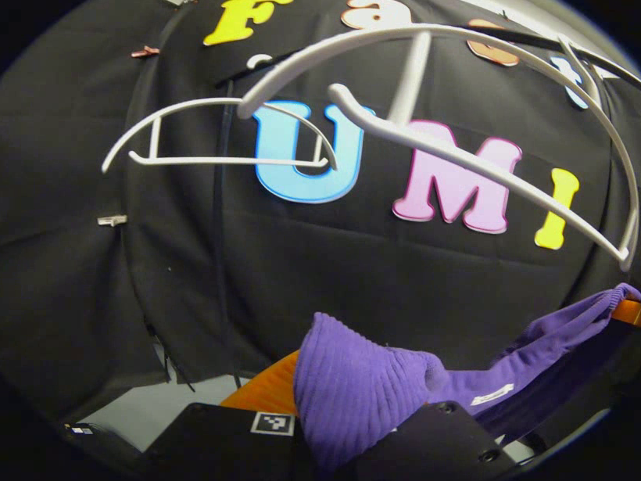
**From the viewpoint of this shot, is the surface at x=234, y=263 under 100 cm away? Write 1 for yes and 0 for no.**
1

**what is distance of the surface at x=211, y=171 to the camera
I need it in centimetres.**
Depth: 68.0 cm.

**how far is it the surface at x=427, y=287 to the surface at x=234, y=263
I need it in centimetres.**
That's roughly 54.9 cm.

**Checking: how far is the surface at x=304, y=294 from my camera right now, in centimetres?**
About 68.3 cm from the camera.

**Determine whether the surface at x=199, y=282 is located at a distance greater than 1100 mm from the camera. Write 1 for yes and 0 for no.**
0

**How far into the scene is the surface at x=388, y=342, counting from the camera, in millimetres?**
The camera is 671 mm from the surface at x=388, y=342.

